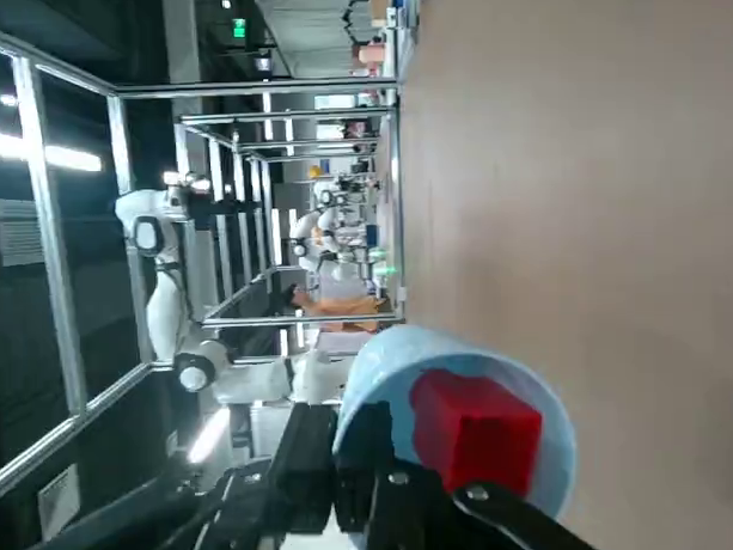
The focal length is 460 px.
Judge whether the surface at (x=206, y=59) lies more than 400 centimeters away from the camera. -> Yes.
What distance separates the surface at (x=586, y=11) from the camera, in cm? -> It's about 35.9 centimeters away.
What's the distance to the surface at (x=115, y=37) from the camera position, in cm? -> Estimated at 440.6 centimeters.
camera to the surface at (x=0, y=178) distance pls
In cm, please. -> Roughly 331.8 centimeters from the viewpoint.
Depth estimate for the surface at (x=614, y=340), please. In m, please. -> Somewhere near 0.338 meters.
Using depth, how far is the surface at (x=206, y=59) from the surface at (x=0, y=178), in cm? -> About 374.3 centimeters, straight-line.
